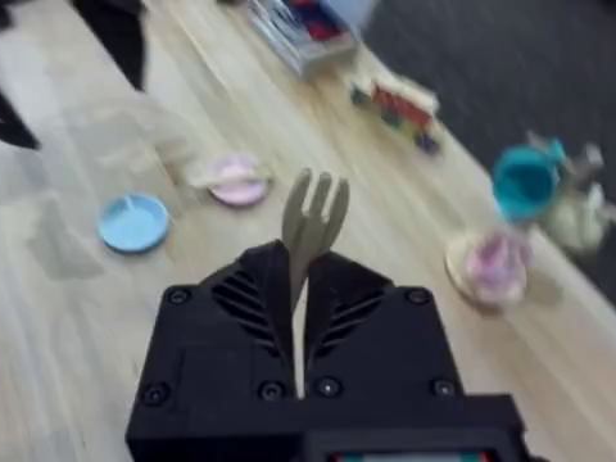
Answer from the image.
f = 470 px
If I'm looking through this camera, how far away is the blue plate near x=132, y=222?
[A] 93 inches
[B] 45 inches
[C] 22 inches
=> [C] 22 inches
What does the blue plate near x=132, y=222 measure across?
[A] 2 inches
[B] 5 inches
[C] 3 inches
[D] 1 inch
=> [C] 3 inches
